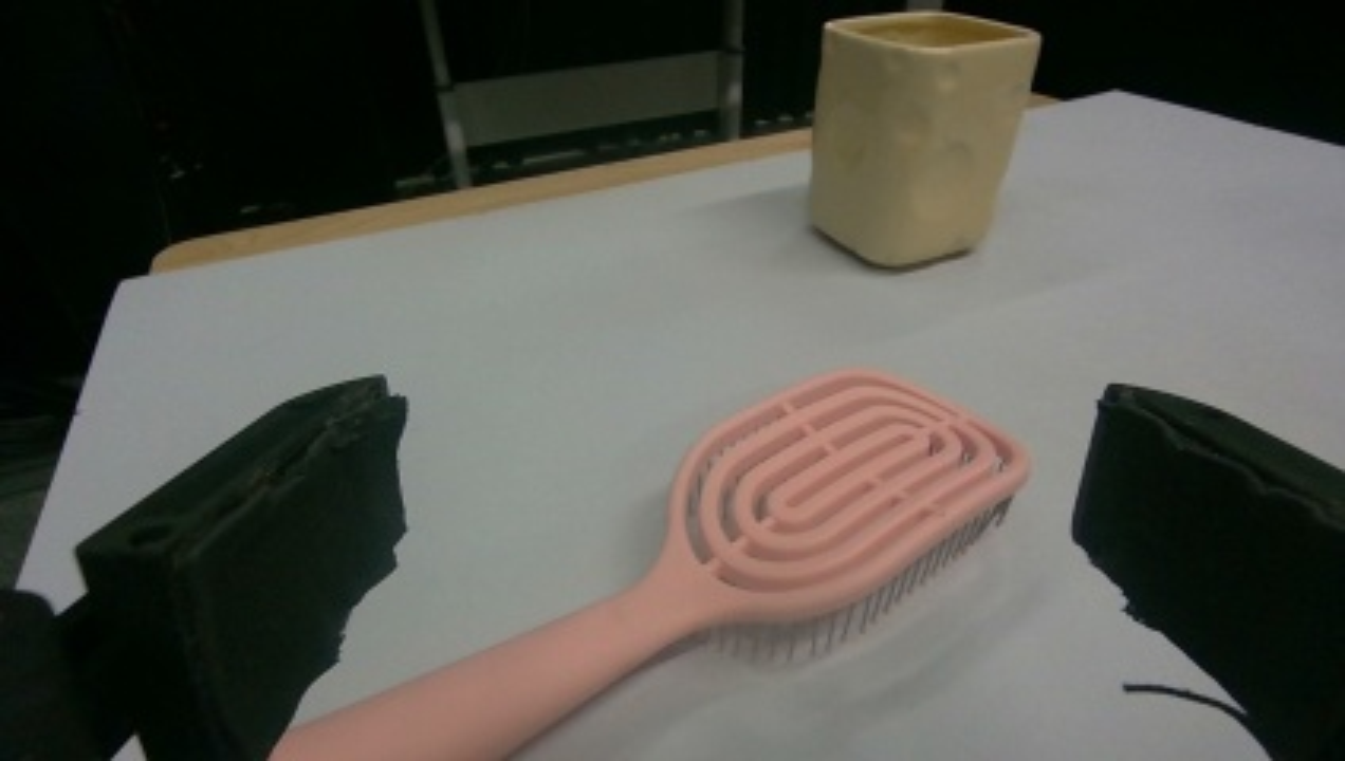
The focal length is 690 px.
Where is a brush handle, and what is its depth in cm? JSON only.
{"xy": [464, 715], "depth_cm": 15.3}
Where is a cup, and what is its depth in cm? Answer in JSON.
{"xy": [927, 71], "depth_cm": 30.3}
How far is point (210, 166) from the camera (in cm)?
152.8
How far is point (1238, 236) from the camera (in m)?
0.397
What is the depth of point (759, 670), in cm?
18.9
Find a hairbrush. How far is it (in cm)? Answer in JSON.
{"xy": [842, 486], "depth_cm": 20.1}
